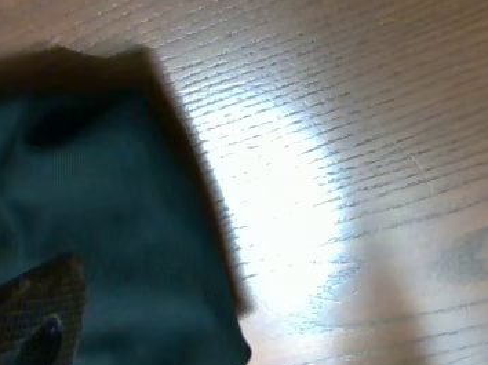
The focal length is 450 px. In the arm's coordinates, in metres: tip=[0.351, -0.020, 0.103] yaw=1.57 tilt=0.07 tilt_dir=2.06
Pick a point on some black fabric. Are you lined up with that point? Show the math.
Black fabric: pixel (17, 181)
Going straight down, the gripper lands at: (287, 102)
Gap right in the picture: about -0.117 m
Gap up in the picture: about -0.028 m
Picture right, in the arm's axes = (cos(yaw), sin(yaw)) = (cos(1.57), sin(1.57)) = (0.001, 1.000)
Picture up, in the arm's axes = (-sin(yaw), cos(yaw)) = (-1.000, 0.001)
Move = gap right * picture right + gap up * picture up = -0.117 * (0.001, 1.000) + (-0.028) * (-1.000, 0.001) = (0.028, -0.117) m
Target = tip + move = (0.351, -0.020) + (0.028, -0.117) = (0.379, -0.137) m
Distance to move = sqrt(0.028^2 + (-0.117)^2) = 0.120 m
Lined up (within 0.02 m)? 0.120 >= 0.02, so no
